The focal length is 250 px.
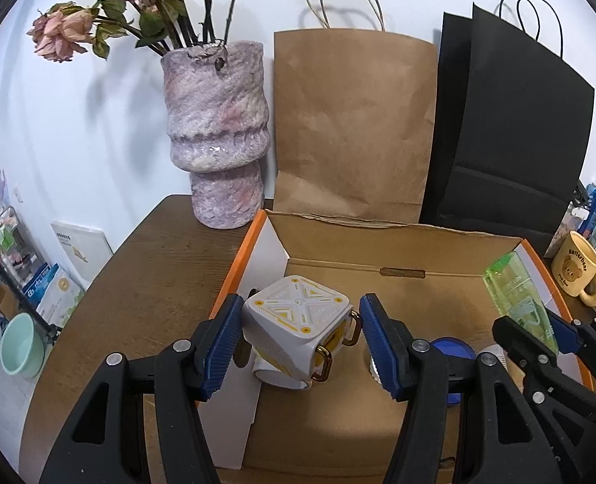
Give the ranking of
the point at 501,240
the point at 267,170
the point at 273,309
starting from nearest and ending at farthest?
the point at 273,309 < the point at 501,240 < the point at 267,170

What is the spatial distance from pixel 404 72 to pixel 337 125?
10.6 cm

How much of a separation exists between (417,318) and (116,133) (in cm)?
58.7

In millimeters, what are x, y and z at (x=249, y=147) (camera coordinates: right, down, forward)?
(-55, -105, 257)

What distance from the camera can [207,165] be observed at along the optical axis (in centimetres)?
24.8

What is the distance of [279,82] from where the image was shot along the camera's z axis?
10.16 inches

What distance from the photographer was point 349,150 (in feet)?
0.899

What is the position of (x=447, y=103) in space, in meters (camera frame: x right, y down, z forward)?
(0.172, -0.157, 0.210)

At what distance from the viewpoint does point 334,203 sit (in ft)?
1.035

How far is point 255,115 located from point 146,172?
303 mm

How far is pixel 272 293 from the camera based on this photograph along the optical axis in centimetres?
11.9

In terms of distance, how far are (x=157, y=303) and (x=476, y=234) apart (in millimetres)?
357

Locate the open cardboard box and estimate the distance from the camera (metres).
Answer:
[342, 379], 0.176 metres

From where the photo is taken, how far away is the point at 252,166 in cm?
30.0

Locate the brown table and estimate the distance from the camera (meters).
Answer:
(143, 268), 0.267 meters

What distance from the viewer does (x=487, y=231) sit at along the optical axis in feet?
0.831

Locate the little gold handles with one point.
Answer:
[358,329]

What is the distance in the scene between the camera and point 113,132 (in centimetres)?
35.7

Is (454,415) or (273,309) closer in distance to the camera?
(273,309)

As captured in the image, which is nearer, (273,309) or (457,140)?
(273,309)
